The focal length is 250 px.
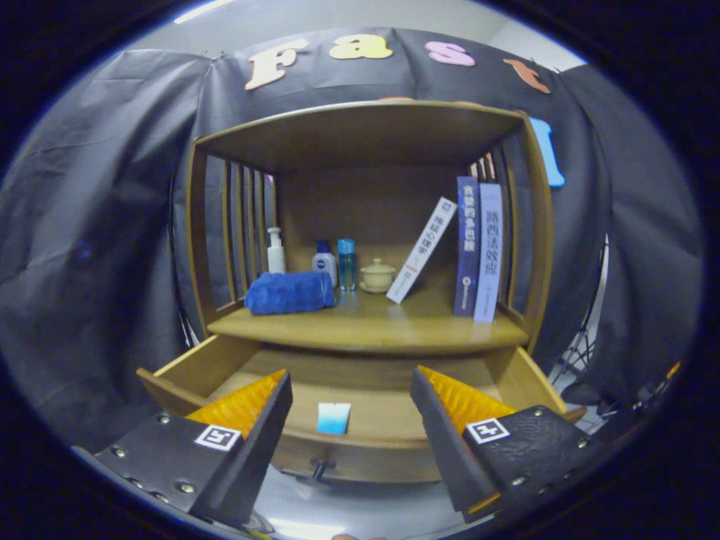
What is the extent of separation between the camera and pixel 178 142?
1.878ft

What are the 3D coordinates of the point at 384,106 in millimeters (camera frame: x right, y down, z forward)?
(37, -272, 279)

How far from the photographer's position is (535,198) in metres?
0.26

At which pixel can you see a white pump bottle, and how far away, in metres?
(274, 251), 0.582 metres

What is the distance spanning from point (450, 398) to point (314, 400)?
0.30 metres

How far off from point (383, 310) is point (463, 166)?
464 millimetres

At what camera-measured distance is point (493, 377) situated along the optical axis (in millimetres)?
338

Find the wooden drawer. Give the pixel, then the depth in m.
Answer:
[196,367], 0.295 m

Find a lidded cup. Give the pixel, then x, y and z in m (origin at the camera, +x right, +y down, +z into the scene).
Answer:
[379, 275], at (0.042, 0.014, 0.538)

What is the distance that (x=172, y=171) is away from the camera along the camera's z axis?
1.947 feet

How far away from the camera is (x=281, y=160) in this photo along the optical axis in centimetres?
49.8

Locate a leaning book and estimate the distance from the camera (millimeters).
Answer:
(421, 250), 449 millimeters

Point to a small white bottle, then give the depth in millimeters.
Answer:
[324, 262], 602 millimeters

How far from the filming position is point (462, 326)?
354 mm

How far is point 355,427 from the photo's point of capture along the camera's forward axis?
27.0cm

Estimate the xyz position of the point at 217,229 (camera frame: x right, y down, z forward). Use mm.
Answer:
(-462, -155, 695)

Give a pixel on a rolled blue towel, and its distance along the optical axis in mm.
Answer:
(289,291), 433 mm

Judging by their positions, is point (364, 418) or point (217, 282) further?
point (217, 282)

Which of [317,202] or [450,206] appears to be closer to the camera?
[450,206]

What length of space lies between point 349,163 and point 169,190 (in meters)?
0.61

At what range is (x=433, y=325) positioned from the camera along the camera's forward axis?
36.7 cm

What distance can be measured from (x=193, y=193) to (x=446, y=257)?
0.58 metres

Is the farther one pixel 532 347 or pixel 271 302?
pixel 271 302
